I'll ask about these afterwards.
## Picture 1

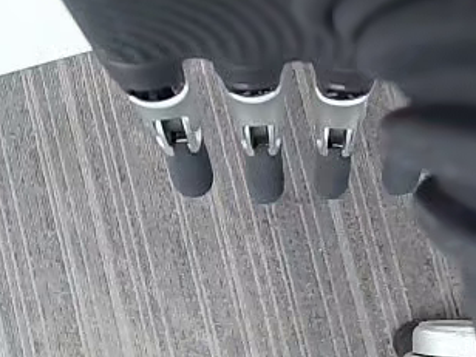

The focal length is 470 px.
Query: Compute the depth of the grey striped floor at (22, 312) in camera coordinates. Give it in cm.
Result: 65.4cm.
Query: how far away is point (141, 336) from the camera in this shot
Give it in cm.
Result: 62.4cm.
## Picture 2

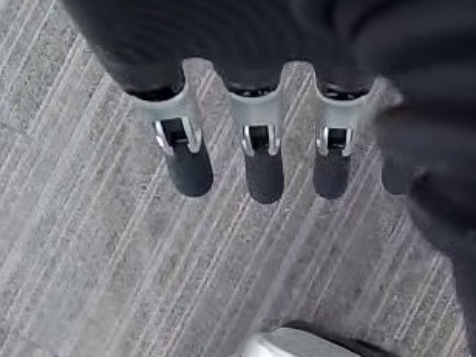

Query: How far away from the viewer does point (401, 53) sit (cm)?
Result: 6.0cm.
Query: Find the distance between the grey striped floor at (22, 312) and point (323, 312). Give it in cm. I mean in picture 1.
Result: 38.0cm.
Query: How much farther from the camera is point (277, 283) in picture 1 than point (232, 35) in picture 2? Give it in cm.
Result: 51.8cm.
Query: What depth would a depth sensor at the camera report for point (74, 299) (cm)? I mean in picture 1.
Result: 64.6cm.
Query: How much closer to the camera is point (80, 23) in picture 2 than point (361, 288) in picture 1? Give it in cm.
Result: 47.8cm.
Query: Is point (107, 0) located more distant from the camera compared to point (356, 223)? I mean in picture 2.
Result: No.
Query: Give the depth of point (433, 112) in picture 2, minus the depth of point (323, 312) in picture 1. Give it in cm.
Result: -52.7cm.
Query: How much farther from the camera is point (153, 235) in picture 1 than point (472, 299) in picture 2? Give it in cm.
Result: 58.0cm.
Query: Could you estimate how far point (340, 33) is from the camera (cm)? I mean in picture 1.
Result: 7.7cm.
